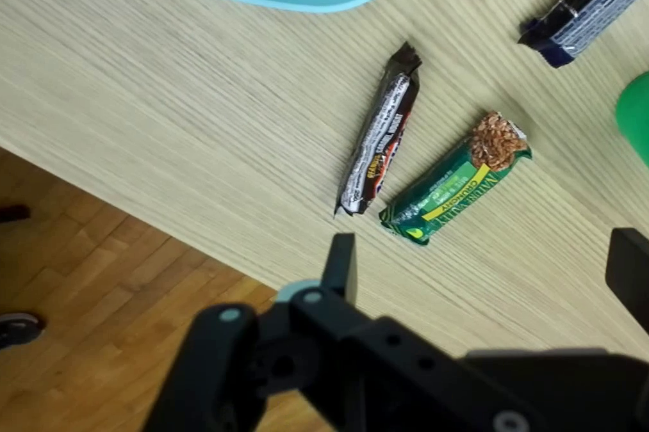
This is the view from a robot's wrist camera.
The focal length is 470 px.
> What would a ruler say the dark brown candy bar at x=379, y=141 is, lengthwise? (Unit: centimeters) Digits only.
12.8
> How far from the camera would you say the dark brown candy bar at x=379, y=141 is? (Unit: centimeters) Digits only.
32.4
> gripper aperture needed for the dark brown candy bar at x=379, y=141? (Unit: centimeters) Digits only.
2.8
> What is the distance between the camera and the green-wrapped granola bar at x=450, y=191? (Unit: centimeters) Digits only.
35.7
